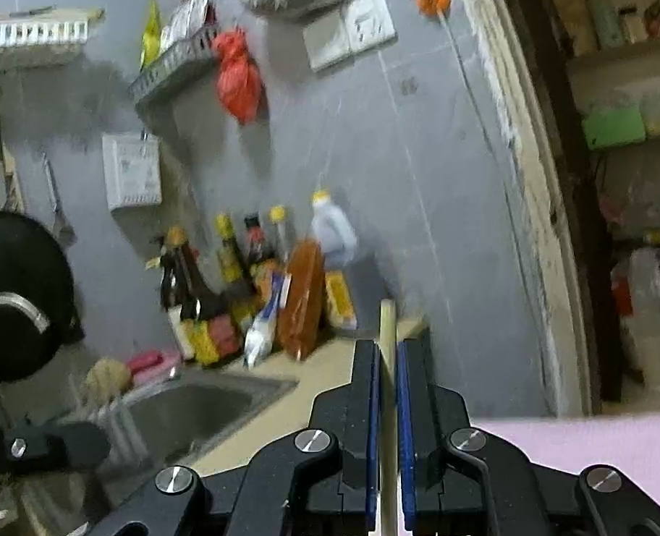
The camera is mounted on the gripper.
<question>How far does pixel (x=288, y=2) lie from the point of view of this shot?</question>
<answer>63.8 centimetres.</answer>
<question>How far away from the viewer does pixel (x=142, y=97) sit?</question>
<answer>90.0 centimetres.</answer>
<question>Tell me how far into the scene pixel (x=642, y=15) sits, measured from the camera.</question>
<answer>125.1 centimetres.</answer>
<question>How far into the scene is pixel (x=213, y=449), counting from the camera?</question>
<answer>50.5 centimetres.</answer>
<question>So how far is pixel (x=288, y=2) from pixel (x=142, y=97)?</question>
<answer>44.6 centimetres.</answer>
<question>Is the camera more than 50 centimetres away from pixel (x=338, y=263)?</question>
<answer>Yes.</answer>
